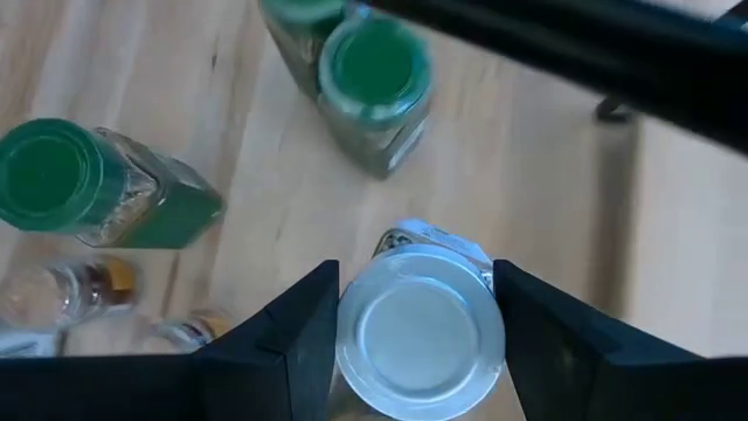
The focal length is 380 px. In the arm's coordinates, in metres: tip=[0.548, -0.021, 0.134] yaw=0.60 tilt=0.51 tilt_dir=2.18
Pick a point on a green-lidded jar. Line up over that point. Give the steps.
Green-lidded jar: at (89, 187)
Going straight down, the gripper lands at: (414, 276)
Error right in the image ≈ -0.119 m
Error up in the image ≈ 0.032 m
Image right, in the arm's axes = (cos(yaw), sin(yaw)) = (cos(0.60), sin(0.60)) = (0.825, 0.565)
Image up, in the arm's axes = (-sin(yaw), cos(yaw)) = (-0.565, 0.825)
Move = error right · image right + error up · image up = -0.119 · (0.825, 0.565) + 0.032 · (-0.565, 0.825) = (-0.116, -0.041) m
Goal = tip + move = (0.548, -0.021) + (-0.116, -0.041) = (0.432, -0.062) m
Length of the move = √((-0.116)² + (-0.041)²) = 0.123 m
Already lined up (within 0.02 m)? 0.123 ≥ 0.02, so no
